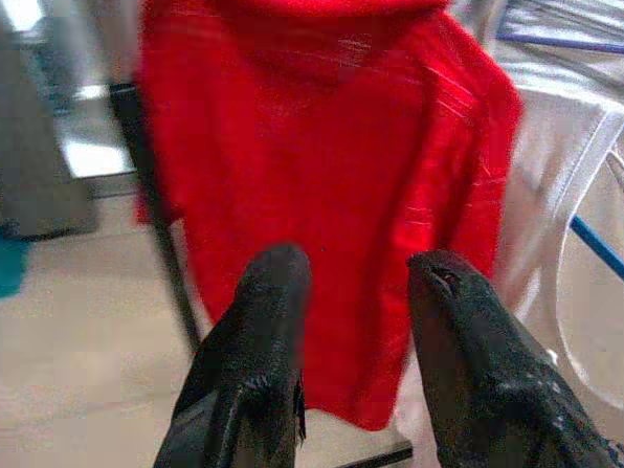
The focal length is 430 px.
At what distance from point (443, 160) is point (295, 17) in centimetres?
13.2

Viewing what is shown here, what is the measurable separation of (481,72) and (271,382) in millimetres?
253

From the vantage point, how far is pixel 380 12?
0.802ft

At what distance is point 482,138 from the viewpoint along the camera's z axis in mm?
275

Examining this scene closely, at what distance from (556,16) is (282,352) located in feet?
1.582

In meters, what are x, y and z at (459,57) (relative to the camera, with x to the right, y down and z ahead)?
(0.089, -0.108, 0.257)

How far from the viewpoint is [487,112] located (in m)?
0.267

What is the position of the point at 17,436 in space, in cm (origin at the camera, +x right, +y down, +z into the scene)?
(-58.6, 40.2, 86.8)

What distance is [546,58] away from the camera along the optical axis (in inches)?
17.17

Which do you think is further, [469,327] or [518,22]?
[518,22]

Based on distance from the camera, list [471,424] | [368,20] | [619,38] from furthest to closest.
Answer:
[619,38]
[368,20]
[471,424]

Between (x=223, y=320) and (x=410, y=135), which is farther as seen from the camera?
(x=410, y=135)

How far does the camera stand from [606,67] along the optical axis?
16.62 inches

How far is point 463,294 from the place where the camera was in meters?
0.073

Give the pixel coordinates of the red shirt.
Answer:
(321, 140)

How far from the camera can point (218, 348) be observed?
0.068 meters

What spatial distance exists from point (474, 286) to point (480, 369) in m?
0.018

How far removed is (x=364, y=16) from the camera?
248 millimetres
